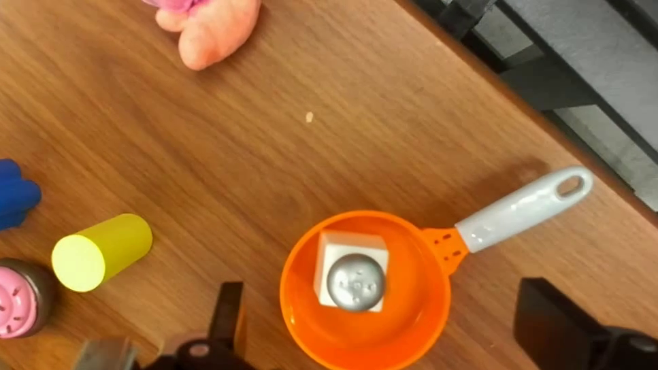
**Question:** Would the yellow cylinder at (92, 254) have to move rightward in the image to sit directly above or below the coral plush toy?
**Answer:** Yes

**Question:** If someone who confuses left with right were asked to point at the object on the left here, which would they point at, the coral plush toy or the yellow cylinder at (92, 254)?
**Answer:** The coral plush toy

